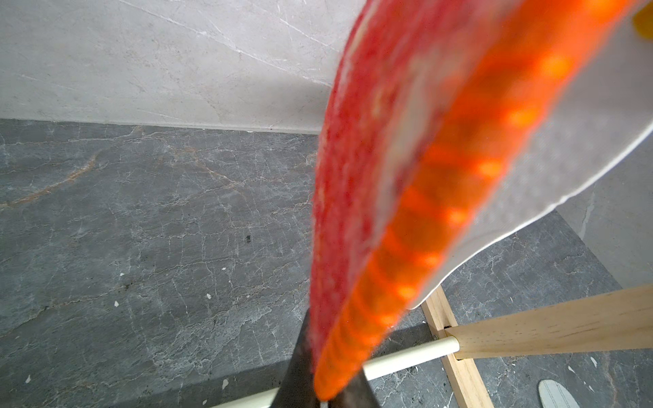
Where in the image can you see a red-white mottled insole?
[407, 176]

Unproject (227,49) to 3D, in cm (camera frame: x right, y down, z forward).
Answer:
(-12.5, -17.4, 29.1)

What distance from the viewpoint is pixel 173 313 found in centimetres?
20.5

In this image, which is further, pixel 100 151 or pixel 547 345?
pixel 100 151

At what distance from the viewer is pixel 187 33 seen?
268 millimetres

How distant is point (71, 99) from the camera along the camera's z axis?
11.17 inches

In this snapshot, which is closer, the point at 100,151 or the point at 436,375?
the point at 436,375

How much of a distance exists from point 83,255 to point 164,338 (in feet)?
0.356

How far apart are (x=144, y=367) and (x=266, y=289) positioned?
10.6 centimetres

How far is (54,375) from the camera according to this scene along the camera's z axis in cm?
16.7

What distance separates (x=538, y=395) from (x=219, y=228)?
15.42 inches

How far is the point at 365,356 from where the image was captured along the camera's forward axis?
58 mm

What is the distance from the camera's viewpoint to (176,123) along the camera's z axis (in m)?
0.327

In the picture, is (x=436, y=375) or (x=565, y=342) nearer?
(x=565, y=342)

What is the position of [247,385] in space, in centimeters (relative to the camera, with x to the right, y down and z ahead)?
(-6.6, 15.0, 19.1)

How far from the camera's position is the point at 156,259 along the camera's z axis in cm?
22.5

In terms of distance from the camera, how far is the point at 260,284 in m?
0.238

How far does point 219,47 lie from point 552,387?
541 mm
